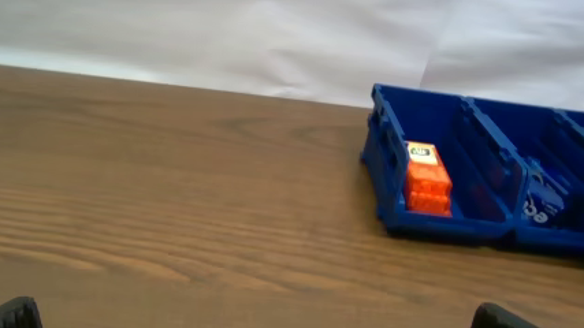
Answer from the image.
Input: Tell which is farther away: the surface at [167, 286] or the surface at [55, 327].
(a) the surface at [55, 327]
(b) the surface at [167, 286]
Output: (b)
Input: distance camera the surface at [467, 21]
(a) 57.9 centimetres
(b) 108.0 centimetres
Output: (a)
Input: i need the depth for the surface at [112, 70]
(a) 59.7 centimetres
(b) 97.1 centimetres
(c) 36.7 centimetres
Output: (a)
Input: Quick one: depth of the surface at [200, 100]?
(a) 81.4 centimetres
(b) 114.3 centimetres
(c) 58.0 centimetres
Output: (c)
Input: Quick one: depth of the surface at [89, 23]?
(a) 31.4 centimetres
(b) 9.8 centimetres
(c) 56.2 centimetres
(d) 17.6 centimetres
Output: (c)
